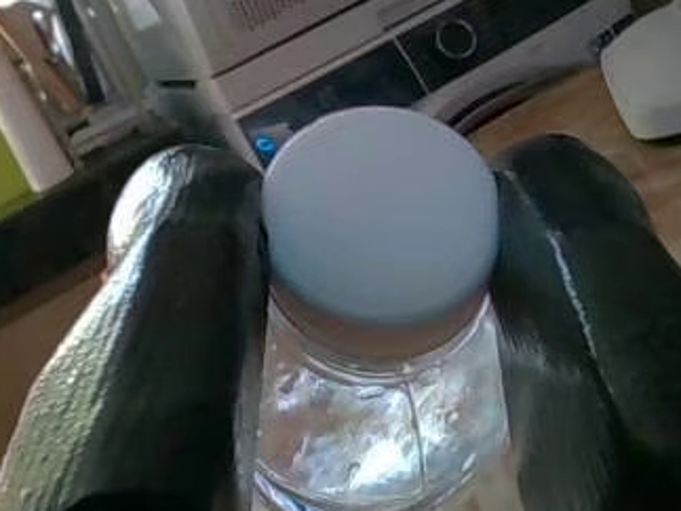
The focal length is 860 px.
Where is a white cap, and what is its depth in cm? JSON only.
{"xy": [378, 197], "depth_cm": 9.5}
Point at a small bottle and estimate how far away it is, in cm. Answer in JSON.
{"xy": [382, 412], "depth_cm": 11.4}
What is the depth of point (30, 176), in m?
1.038
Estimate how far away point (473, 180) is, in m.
0.096
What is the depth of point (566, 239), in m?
0.078
